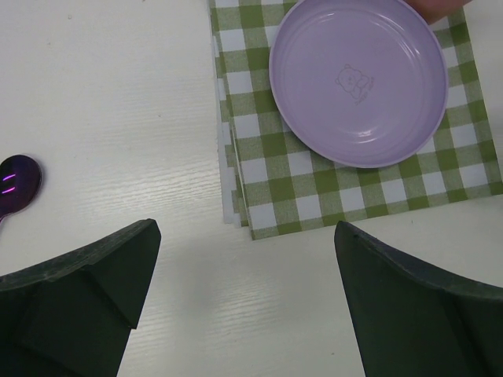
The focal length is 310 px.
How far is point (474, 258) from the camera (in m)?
0.350
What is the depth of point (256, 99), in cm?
32.8
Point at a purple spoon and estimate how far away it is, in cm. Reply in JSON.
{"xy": [20, 170], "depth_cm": 27.3}
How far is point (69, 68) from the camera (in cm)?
30.4
